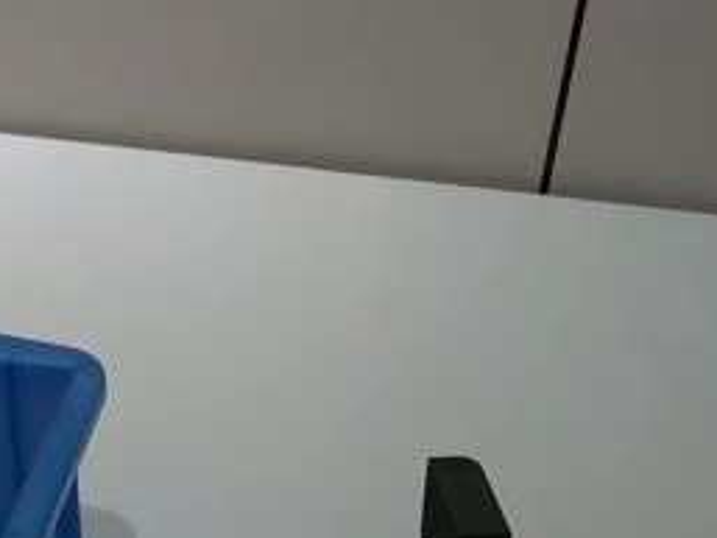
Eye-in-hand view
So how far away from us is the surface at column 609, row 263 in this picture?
511 mm
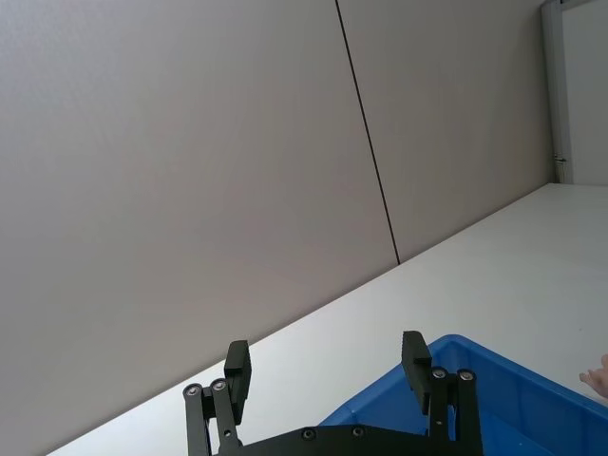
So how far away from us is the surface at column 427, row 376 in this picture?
153 mm
